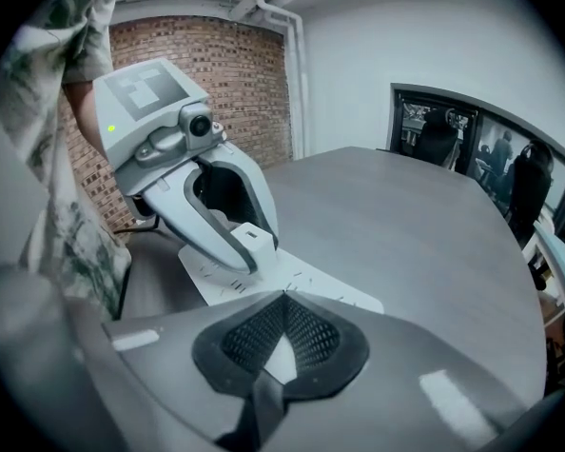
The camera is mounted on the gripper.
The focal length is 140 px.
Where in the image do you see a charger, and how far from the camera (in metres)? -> (x=248, y=236), 0.110 m
